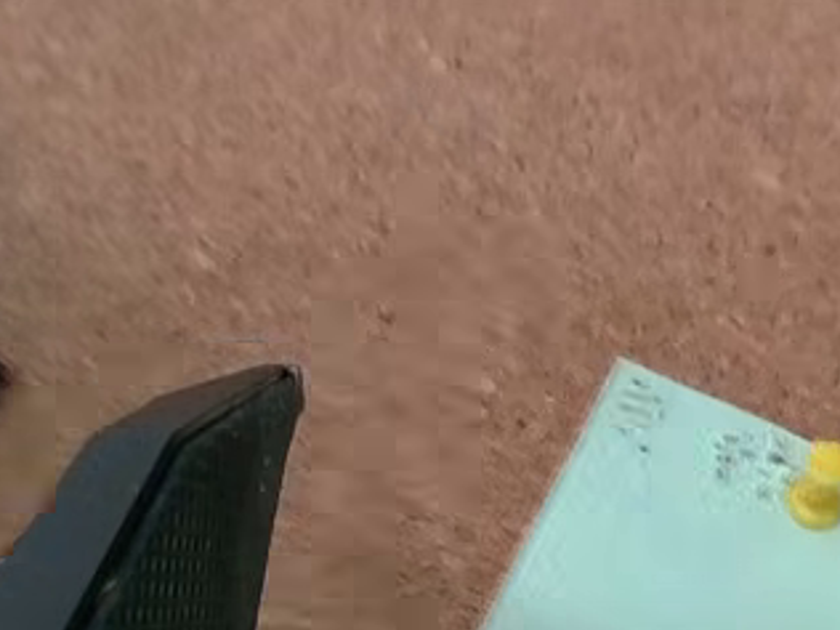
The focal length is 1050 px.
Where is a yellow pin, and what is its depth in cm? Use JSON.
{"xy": [817, 493], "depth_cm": 13.9}
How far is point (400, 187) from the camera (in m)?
0.180
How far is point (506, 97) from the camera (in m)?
0.195
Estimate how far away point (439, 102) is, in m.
0.194
